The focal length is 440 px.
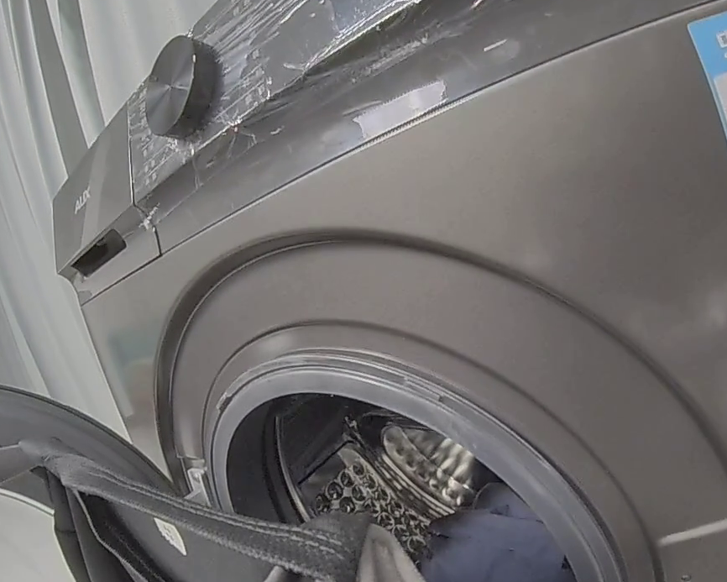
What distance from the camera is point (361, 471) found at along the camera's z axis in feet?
2.056

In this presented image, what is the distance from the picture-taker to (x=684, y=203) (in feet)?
0.411

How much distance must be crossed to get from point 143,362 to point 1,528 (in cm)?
19.6

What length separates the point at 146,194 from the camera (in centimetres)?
26.7

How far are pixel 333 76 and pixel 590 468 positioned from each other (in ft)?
0.675

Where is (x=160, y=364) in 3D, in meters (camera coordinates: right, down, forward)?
(-0.169, 0.062, 0.340)

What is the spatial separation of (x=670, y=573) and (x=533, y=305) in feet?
0.486

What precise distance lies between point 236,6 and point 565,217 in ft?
0.649

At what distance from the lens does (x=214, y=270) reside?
0.264m

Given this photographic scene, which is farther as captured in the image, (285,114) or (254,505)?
(254,505)

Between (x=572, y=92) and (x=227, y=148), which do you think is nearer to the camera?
(x=572, y=92)

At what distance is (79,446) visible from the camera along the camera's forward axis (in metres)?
0.316

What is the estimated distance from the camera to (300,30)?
178mm

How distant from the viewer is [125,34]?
1040mm

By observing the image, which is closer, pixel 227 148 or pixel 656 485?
pixel 656 485

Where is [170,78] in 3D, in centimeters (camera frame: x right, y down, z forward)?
(-10.9, -12.2, 22.1)

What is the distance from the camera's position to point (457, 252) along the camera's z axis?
17.7 centimetres
